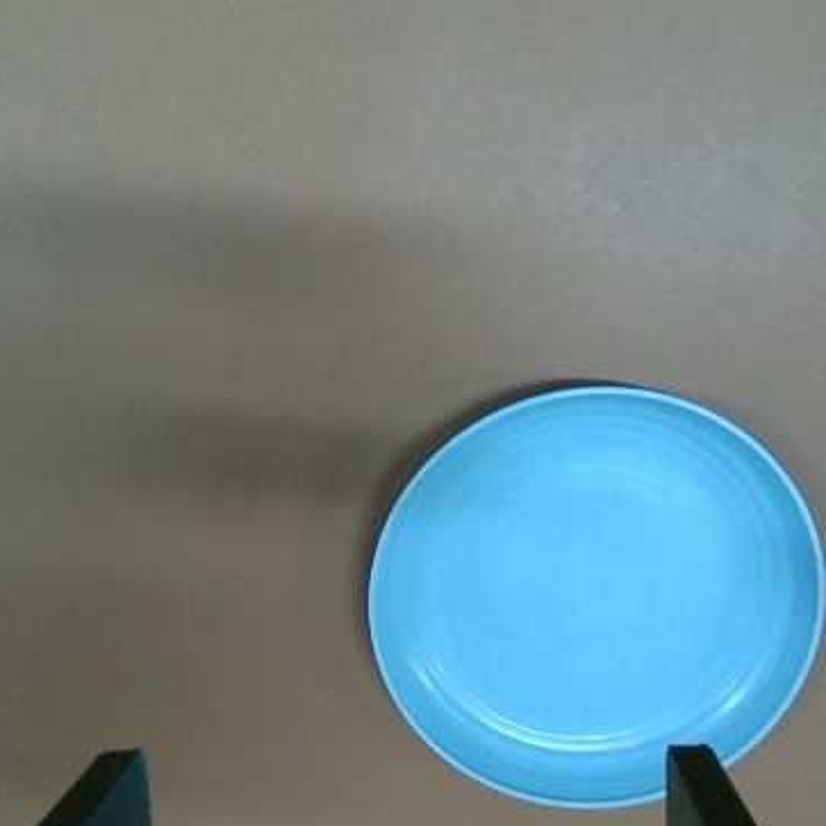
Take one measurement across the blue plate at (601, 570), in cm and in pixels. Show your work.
Real size ≈ 19.4 cm
Opposite edges: (392, 694), (799, 497)
Apparent size = √((799 − 392)² + (694 − 497)²) = 452 px
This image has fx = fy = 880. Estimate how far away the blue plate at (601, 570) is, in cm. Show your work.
Depth = focal length × real size / apparent size = 880 × 19.4 / 452 = 37.8 cm
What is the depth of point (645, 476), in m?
0.384
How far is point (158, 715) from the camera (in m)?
0.420
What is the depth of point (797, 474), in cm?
38.7
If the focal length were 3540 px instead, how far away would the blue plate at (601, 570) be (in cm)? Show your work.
Depth = focal length × real size / apparent size = 3540 × 19.4 / 452 = 151.9 cm
